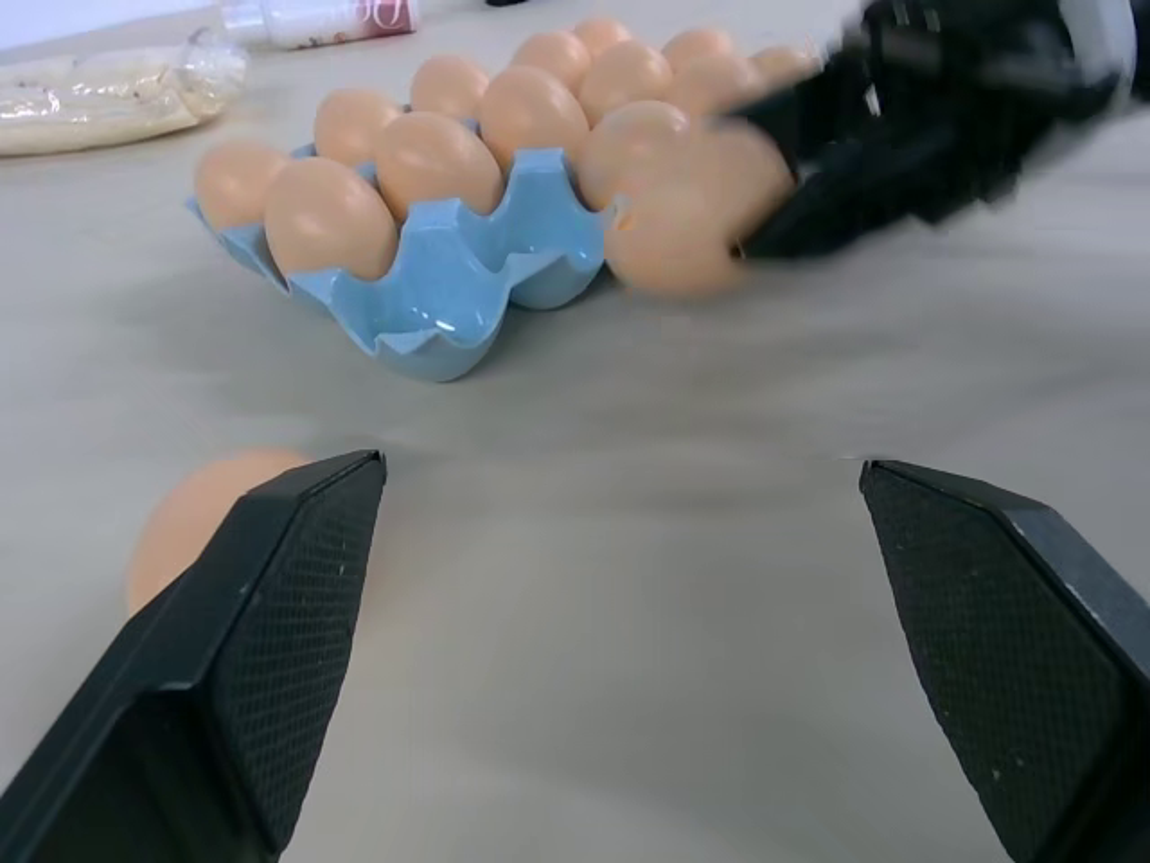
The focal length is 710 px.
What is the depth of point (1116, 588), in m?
0.064
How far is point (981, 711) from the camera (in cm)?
7.3
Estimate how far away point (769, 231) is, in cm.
18.3
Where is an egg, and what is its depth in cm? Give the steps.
Location: (326, 220)
Edge pixels: (267, 213), (394, 222)
Apparent size = √((394 - 267)² + (222 - 213)²) = 127 px
Real size ≈ 3.9 cm
Distance = focal length × real size / apparent size = 710 × 3.9 / 127 = 21.8 cm
